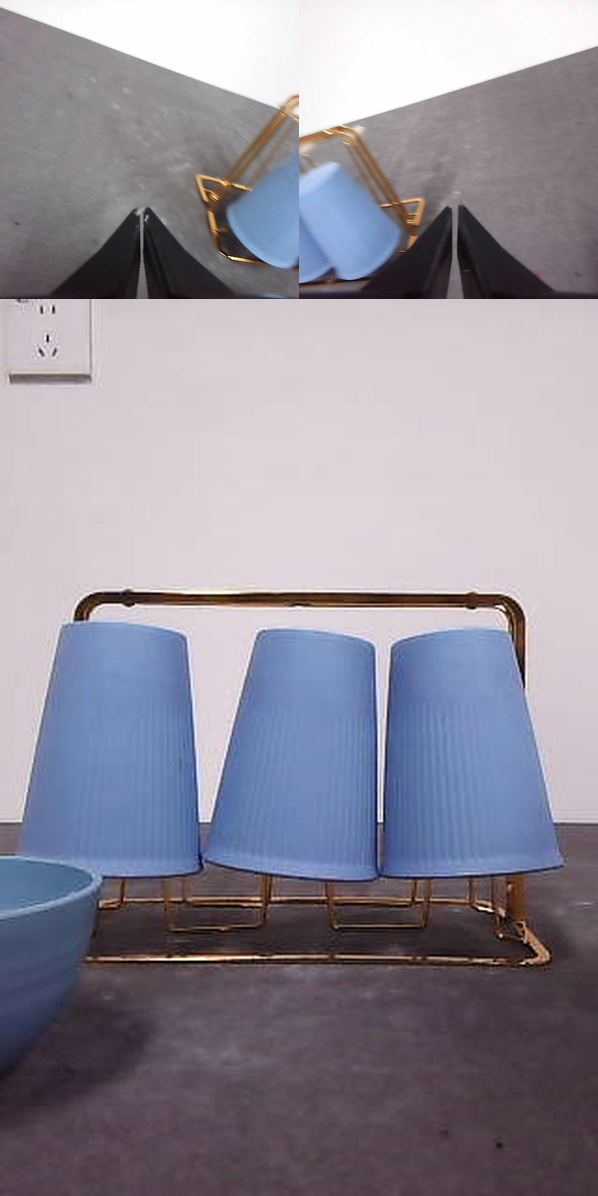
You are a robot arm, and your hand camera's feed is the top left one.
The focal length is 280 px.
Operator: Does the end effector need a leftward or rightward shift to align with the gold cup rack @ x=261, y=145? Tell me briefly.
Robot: Right for the gold cup rack @ x=261, y=145.
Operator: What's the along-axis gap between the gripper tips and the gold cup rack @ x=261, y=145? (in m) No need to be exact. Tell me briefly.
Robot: Estimated 0.18 metres.
